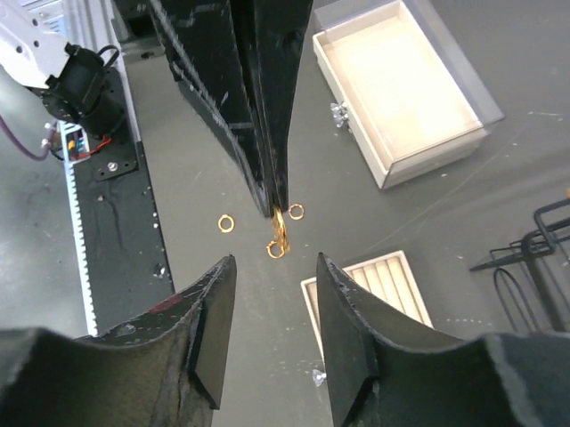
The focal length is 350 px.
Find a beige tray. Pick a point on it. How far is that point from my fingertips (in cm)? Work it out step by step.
Where the fingertips would meet: pixel (276, 263), depth ≈ 14.9 cm
Beige tray: pixel (408, 110), depth ≈ 46.0 cm
Forward = object depth - fingertip depth = 46.0 - 14.9 = 31.1 cm
Right of the fingertips ≈ 16.7 cm
Down from the fingertips ≈ -16.0 cm
Straight-line distance = sqrt(forward^2 + right^2 + down^2) = sqrt(31.1^2 + 16.7^2 + (-16.0)^2) = 38.8 cm
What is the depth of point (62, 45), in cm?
41.1
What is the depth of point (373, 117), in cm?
46.3
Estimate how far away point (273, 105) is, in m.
0.13
